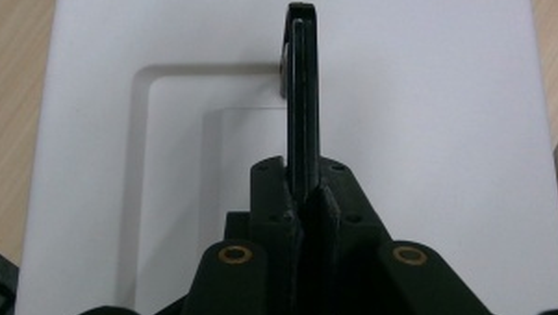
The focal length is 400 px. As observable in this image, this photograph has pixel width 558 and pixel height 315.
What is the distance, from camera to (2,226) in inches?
10.51

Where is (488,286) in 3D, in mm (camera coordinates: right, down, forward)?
(85, 53, 166)

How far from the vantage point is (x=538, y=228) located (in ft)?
0.567

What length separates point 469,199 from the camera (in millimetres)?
175

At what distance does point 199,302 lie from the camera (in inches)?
2.35

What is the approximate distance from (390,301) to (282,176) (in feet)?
0.148

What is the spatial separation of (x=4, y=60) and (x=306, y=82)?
279 mm

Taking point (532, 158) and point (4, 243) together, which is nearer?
point (532, 158)

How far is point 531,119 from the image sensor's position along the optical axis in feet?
0.602

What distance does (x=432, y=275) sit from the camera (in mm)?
68

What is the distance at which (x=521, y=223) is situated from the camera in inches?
6.82

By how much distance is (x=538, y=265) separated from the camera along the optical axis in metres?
0.169

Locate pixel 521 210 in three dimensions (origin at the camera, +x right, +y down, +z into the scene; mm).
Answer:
(103, 23, 175)

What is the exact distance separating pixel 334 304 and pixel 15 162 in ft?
0.909

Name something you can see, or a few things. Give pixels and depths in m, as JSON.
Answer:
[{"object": "thin handle bar", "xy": [301, 88], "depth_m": 0.108}]

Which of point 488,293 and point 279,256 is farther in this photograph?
point 488,293

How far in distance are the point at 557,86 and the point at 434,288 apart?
276 millimetres

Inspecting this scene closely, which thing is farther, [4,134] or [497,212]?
[4,134]
